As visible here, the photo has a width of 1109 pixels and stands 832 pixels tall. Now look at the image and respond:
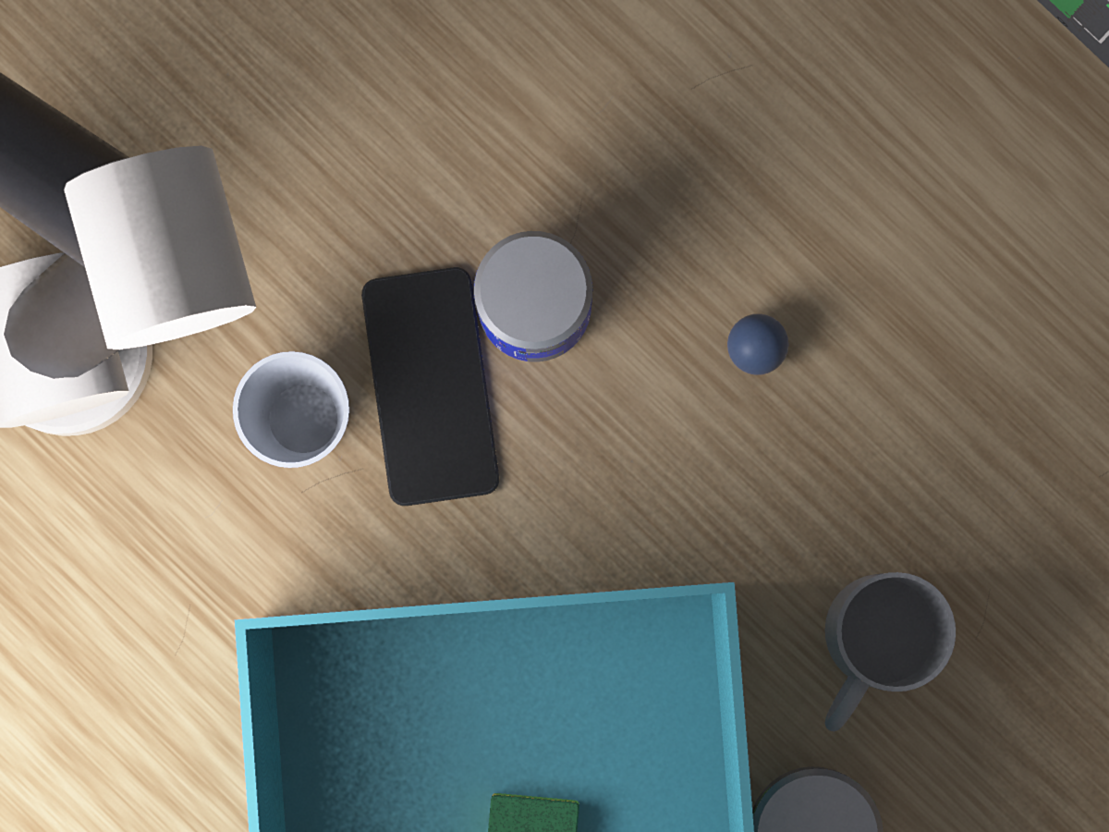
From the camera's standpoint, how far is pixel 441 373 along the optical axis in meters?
2.01

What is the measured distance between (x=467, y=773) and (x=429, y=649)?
0.08 metres

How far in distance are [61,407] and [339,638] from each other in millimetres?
245

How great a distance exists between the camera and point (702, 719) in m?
2.00

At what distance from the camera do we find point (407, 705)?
2.00 metres

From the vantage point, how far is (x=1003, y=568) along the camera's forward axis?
79.26 inches

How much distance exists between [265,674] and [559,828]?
213mm

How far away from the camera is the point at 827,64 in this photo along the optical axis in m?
2.03

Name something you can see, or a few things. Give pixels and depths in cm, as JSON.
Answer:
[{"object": "can", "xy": [533, 296], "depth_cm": 191.4}, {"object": "ball", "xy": [758, 344], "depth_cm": 198.3}]

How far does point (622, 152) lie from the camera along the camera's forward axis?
79.95 inches

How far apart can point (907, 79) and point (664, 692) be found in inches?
17.11

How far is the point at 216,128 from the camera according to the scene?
6.667 feet

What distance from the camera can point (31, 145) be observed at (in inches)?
67.86

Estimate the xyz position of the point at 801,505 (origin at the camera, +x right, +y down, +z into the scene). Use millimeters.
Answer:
(162, 58, 2016)

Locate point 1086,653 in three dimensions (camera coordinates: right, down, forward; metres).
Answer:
(0.347, 0.155, 2.010)
